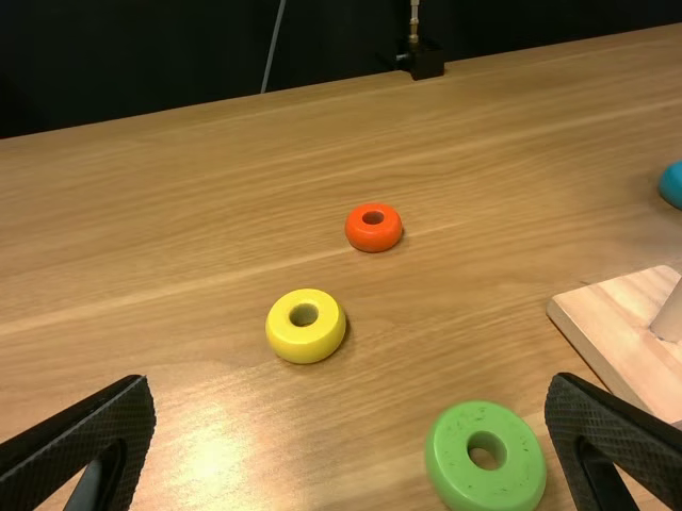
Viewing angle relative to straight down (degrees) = 48
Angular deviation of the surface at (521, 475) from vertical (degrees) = 89
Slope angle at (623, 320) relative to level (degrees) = 1
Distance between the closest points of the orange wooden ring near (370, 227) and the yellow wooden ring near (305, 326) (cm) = 6
